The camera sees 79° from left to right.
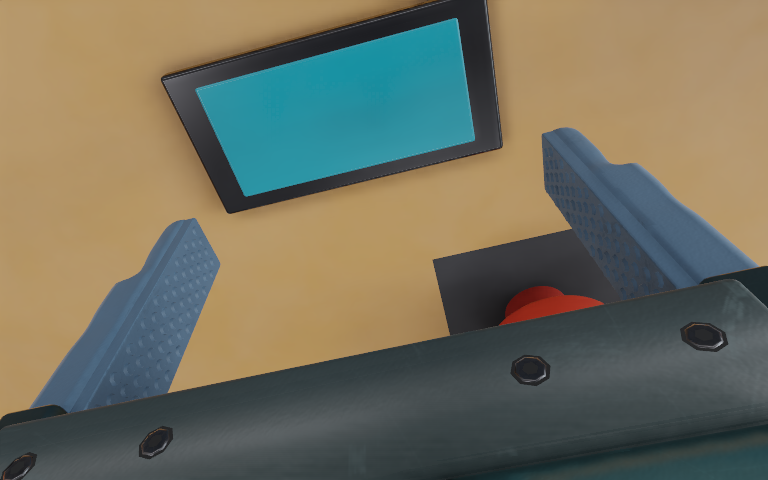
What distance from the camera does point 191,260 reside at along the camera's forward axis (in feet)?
0.47

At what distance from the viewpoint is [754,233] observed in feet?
0.87

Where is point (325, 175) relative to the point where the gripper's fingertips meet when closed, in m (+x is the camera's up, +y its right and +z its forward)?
(0.019, -0.023, 0.073)

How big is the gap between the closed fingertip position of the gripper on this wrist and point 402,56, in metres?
0.08

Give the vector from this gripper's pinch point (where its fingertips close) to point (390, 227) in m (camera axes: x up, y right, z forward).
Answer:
(-0.005, 0.008, 0.101)

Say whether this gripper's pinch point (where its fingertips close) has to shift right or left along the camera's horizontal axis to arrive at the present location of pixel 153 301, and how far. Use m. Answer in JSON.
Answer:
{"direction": "left", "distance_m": 0.054}

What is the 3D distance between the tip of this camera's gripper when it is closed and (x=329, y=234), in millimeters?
105

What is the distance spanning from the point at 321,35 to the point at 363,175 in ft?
0.21

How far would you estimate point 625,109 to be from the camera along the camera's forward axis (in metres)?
0.22

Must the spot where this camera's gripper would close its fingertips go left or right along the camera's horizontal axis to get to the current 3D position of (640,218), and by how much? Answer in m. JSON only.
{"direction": "right", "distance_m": 0.057}

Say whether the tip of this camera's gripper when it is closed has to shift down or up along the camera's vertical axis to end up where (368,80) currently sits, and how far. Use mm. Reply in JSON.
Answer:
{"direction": "up", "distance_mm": 56}

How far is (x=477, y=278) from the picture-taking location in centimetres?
27.5

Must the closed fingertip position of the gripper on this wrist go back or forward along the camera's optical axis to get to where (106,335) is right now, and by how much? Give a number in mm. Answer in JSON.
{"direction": "back", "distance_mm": 44}

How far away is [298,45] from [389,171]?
0.225 feet

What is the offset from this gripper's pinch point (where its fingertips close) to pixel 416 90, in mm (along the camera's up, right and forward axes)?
(53, 19, 53)

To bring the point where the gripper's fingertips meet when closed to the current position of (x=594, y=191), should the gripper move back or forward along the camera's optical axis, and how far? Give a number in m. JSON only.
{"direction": "back", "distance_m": 0.043}

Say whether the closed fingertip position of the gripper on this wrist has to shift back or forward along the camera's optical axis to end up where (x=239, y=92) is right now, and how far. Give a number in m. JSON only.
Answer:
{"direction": "forward", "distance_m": 0.050}

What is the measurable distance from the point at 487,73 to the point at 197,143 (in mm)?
133

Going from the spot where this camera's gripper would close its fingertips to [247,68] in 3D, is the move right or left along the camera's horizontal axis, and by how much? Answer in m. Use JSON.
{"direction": "left", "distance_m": 0.053}

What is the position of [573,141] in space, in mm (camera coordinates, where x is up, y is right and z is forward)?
(27, 52, 130)
